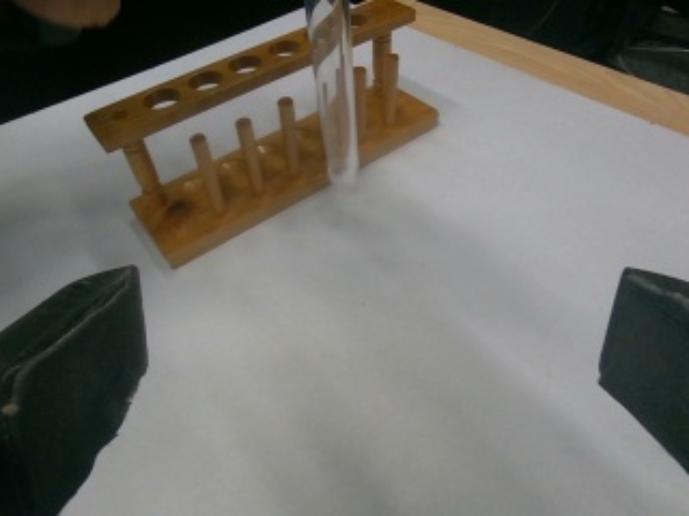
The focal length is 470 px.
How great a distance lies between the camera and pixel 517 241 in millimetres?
304

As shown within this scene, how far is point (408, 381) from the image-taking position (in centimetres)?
24.3

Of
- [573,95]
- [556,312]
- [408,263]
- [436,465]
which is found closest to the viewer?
[436,465]

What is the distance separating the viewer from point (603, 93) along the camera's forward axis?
44.7cm

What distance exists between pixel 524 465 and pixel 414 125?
254 millimetres

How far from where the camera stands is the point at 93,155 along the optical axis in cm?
38.6

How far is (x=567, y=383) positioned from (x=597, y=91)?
0.33m

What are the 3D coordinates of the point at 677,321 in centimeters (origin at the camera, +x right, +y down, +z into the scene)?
(5.1, 1.0, 7.3)

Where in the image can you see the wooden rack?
[268, 160]

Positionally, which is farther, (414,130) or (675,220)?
(414,130)

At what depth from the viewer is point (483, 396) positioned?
0.24 meters

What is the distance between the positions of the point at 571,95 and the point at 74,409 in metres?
0.45

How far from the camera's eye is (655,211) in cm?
31.6

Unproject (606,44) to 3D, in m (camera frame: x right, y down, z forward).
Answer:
(0.825, -0.678, 1.507)

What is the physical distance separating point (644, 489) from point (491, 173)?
21.8cm

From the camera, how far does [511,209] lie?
323 mm

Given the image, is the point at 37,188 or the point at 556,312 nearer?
the point at 556,312

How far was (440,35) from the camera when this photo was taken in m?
0.54
